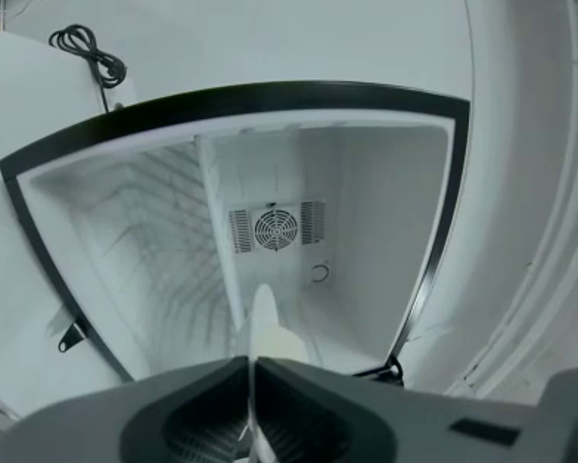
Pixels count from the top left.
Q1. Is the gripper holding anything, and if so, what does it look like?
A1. There is a pale, blurry object with a narrow tip at the gripper's jaws, but it's unclear what it is or whether it is being held.

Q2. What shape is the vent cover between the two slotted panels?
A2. It is round, with rings of openings.

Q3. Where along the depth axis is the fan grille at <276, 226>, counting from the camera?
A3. About 40.6 centimetres.

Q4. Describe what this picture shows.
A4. A wide-angle view from a gripper camera looks into an empty-looking white compartment with a dark rim, a vent on its back wall and a coiled black cord lying outside it.

